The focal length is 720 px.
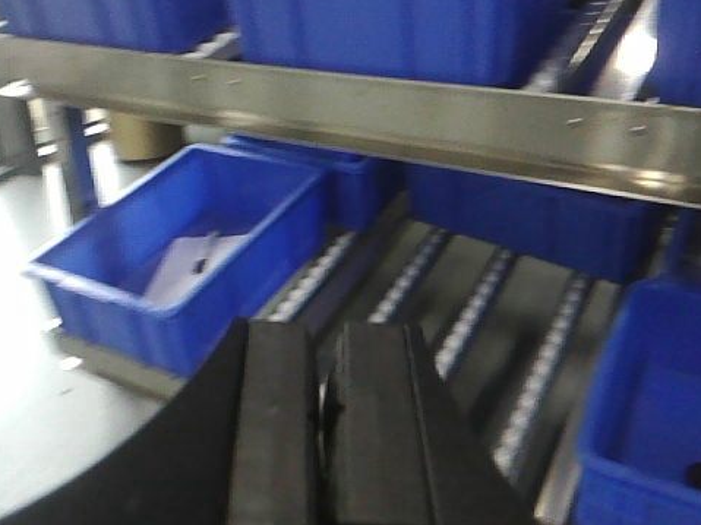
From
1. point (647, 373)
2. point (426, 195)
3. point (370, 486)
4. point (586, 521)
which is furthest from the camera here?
point (426, 195)

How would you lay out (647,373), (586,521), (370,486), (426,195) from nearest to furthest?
(370,486) → (586,521) → (647,373) → (426,195)

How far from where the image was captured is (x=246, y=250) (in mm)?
1195

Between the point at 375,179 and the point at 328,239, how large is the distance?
151mm

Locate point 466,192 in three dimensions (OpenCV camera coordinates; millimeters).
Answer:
(214, -131, 1359)

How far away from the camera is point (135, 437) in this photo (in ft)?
0.280

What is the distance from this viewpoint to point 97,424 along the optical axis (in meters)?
1.369

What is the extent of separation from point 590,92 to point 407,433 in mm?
778

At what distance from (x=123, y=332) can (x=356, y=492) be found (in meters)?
1.168

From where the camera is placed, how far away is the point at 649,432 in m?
1.073

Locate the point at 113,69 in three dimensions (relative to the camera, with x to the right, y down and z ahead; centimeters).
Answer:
(-32.9, -26.8, 97.8)

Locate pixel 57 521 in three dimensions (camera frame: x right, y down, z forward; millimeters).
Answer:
(-27, 24, 67)

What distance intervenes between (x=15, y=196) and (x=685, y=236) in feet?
6.353

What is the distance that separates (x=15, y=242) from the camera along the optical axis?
199.9 cm

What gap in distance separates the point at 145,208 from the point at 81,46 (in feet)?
1.489

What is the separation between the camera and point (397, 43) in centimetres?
76.8

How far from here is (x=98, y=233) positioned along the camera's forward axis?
51.67 inches

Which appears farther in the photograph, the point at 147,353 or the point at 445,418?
the point at 147,353

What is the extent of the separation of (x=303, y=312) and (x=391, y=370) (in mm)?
1184

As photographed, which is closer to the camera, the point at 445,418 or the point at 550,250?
the point at 445,418

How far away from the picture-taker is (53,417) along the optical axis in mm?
1389

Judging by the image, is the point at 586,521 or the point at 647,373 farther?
the point at 647,373

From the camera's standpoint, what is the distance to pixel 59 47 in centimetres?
100.4
